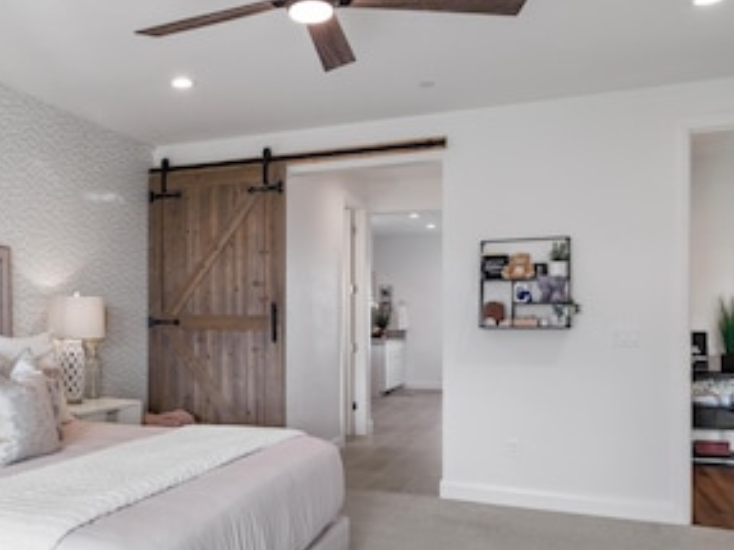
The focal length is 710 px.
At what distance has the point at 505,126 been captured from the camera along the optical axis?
4994 mm

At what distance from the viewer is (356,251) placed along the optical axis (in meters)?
7.73

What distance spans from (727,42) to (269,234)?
9.78ft

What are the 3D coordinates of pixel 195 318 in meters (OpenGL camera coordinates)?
(-1.38, -0.35, -5.49)

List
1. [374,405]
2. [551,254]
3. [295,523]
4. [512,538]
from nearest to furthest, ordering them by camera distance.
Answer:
1. [295,523]
2. [512,538]
3. [551,254]
4. [374,405]

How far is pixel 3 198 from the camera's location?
3.99 metres

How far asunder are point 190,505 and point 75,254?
3145mm

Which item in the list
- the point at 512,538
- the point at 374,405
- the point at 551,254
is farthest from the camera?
the point at 374,405

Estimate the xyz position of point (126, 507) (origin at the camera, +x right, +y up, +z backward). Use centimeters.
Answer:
(-69, -67, -191)

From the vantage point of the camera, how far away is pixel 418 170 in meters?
6.35

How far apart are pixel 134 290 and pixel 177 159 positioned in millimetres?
1124

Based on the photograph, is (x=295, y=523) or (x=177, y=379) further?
(x=177, y=379)

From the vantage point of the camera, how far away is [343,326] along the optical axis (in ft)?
23.3

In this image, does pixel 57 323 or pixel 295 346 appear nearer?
pixel 57 323

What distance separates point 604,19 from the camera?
3.61 meters

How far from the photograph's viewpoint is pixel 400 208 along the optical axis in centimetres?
815

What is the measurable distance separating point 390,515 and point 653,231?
2.35 metres

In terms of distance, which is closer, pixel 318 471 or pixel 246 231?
pixel 318 471

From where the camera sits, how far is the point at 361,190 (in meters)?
7.51

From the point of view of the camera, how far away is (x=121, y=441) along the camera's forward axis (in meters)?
2.97

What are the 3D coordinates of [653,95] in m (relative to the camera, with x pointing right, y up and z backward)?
(1.67, 1.06, -4.74)

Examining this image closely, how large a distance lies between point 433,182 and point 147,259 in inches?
122

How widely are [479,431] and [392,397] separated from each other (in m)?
5.78
